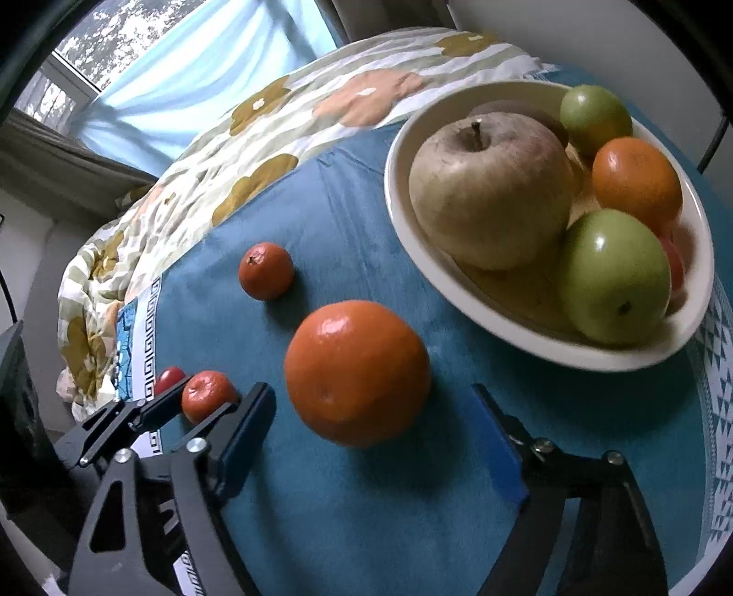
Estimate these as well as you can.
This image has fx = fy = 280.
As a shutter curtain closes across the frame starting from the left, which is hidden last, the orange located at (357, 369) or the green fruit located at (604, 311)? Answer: the green fruit
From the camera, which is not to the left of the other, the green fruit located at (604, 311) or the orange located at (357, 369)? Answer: the green fruit
